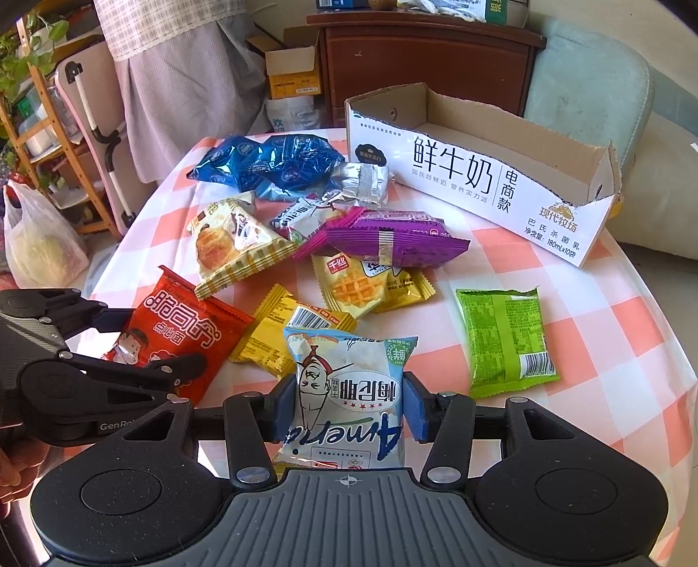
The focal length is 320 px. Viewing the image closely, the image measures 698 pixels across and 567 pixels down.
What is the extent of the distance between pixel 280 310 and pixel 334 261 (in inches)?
2.19

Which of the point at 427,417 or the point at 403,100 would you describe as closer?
the point at 427,417

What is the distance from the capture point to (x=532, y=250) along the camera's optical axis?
27.1 centimetres

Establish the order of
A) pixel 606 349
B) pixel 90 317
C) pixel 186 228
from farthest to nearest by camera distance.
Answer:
1. pixel 186 228
2. pixel 606 349
3. pixel 90 317

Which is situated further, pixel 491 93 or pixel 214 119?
pixel 214 119

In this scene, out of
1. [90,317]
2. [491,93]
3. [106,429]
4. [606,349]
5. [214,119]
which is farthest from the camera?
[214,119]

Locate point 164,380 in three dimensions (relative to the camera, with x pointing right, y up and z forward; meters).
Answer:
(-0.104, -0.044, 0.158)

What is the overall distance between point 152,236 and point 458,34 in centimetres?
63.7

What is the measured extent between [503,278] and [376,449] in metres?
0.20

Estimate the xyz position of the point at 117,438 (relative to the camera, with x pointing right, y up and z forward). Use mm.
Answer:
(-56, -33, 58)

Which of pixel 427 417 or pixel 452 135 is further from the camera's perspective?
pixel 452 135

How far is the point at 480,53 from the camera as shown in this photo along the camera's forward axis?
477mm

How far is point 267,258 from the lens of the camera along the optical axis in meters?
0.23

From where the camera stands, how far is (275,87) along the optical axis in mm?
671

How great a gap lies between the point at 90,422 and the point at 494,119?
517 millimetres

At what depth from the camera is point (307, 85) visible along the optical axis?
2.208 ft

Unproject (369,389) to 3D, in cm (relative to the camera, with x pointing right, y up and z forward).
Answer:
(0.8, -3.6, 13.0)

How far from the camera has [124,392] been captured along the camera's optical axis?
0.412 feet

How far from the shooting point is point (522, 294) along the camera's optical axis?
22.5 cm

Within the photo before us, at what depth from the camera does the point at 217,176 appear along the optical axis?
0.33 metres

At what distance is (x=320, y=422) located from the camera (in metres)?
0.12

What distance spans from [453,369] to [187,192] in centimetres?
36.3

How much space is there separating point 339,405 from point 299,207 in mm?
184
